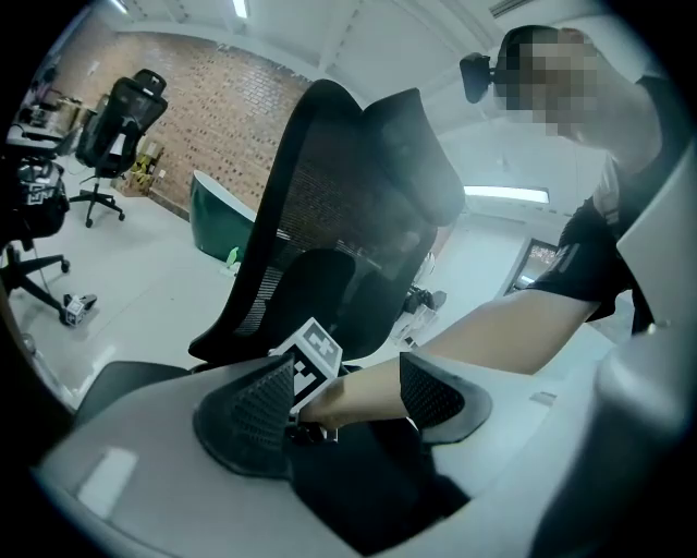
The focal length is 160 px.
The estimated depth of point (268, 261) from the camera is 23.3cm.
From the camera's viewpoint, the farther of point (468, 274) and point (424, 238) is point (468, 274).
Point (400, 274) and point (323, 255) sit about 25.5cm from each other.
From the lens, point (323, 317) is about 34.9cm away.
Point (472, 302) sits 225.4cm from the camera.
The distance from the camera to point (400, 274) is 45.9cm.
Going straight from point (472, 302) to point (268, 261) covers 292.2cm.
The image puts point (323, 255) at a depth of 29.3cm.
